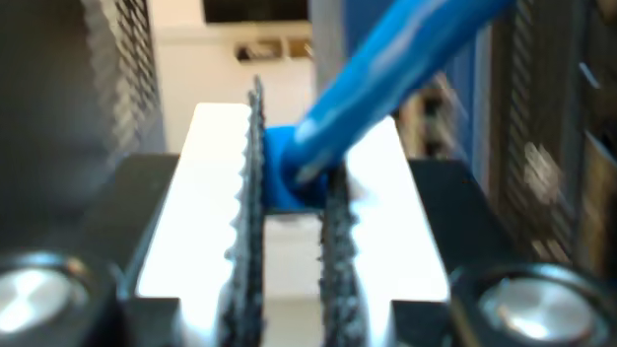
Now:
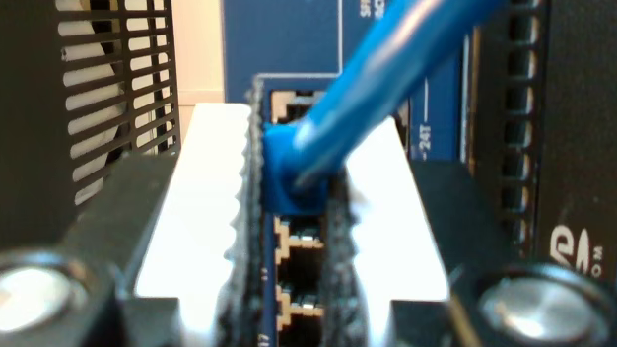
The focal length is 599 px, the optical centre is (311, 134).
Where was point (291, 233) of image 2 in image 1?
hidden
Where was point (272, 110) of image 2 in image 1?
hidden
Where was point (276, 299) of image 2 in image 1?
hidden
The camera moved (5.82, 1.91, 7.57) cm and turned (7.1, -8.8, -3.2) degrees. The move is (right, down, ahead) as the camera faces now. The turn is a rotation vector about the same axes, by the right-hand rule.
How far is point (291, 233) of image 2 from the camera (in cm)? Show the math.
Same point in image 1: hidden, so can't triangulate
Estimated depth ≈ 12.1 cm
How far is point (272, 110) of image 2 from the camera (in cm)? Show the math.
Same point in image 1: hidden, so can't triangulate
Estimated depth ≈ 11.3 cm
